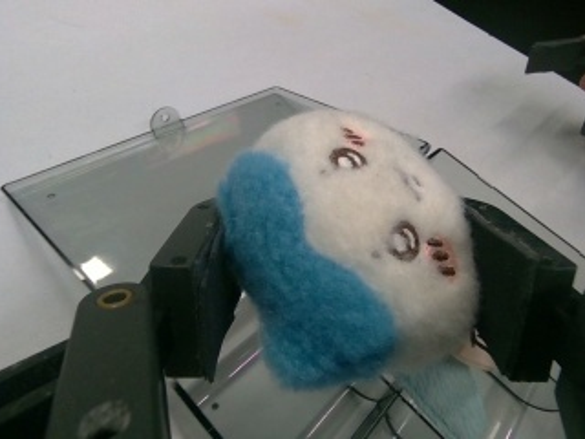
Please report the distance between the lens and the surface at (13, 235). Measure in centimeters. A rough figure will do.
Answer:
18 cm
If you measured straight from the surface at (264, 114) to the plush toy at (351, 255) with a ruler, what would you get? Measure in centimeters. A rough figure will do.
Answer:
22 cm
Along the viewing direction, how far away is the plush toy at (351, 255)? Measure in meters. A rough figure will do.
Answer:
0.07 m
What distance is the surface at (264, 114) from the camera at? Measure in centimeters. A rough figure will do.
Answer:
27 cm
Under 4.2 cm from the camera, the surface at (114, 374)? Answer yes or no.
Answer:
No
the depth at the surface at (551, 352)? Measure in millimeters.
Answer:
73 mm
